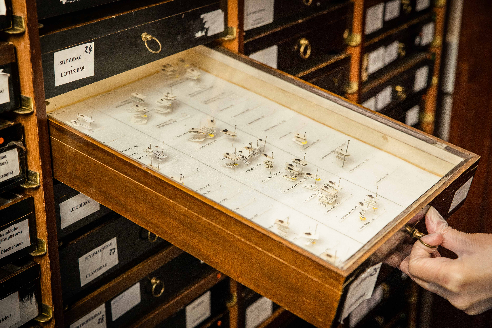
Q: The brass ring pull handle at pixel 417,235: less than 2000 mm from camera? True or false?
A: True
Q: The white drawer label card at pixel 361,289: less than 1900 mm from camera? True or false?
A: True
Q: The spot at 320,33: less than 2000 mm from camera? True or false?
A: True
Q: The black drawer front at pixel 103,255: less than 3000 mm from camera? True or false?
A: True
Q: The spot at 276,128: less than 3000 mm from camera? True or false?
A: True
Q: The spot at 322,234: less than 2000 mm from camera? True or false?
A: True
